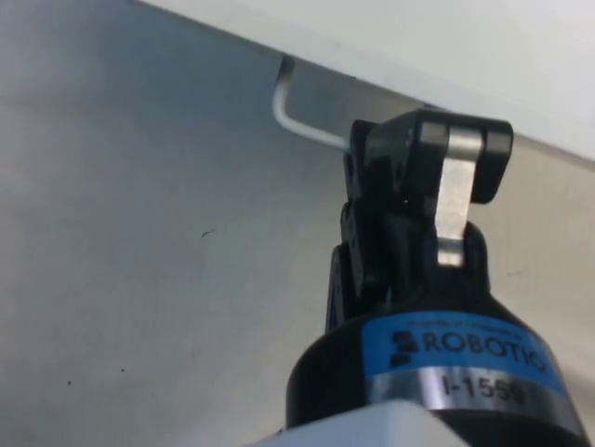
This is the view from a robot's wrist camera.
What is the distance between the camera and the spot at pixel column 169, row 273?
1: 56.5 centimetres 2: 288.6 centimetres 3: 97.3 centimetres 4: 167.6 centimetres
1: 56.5 centimetres
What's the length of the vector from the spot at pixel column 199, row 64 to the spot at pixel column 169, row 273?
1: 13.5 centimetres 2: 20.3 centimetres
2: 20.3 centimetres
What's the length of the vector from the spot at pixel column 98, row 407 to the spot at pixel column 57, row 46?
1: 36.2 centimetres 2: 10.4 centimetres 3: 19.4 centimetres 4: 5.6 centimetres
1: 36.2 centimetres
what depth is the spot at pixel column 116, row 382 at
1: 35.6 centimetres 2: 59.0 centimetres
2: 59.0 centimetres
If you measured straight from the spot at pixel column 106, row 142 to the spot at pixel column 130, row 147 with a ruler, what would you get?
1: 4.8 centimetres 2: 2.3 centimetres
2: 2.3 centimetres
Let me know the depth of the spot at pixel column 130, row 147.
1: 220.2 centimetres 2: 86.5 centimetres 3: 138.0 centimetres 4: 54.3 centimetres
4: 54.3 centimetres
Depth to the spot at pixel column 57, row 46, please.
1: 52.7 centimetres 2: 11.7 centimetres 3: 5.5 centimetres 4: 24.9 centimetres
1: 52.7 centimetres
